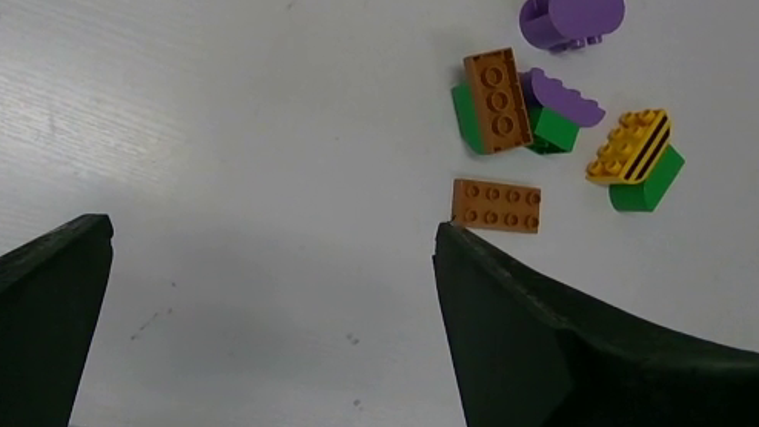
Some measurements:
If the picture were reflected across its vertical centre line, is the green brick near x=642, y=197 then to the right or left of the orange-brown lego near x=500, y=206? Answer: left
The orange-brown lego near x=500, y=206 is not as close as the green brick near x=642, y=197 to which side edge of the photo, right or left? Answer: right
